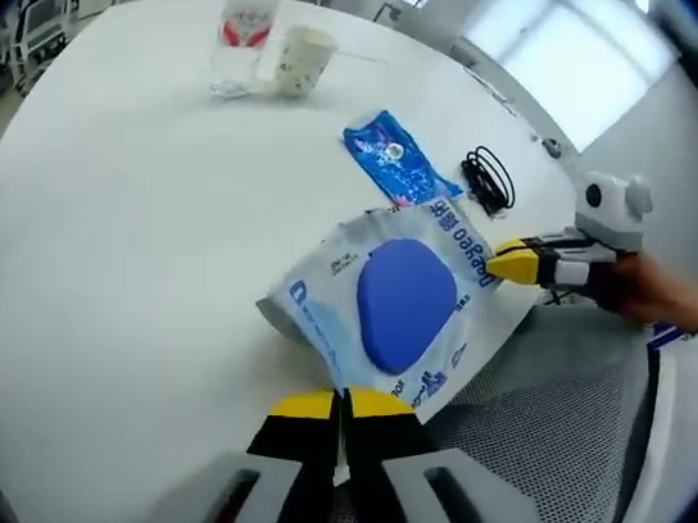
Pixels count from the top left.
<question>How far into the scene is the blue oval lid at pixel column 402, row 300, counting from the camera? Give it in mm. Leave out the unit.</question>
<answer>158</answer>
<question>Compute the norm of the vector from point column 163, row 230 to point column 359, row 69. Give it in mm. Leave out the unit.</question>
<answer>449</answer>
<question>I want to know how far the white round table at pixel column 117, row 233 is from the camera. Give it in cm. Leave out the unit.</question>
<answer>13.3</answer>
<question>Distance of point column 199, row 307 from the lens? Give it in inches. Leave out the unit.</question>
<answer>5.6</answer>
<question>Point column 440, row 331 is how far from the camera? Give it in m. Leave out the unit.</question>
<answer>0.175</answer>
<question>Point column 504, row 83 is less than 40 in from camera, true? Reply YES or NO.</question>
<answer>NO</answer>
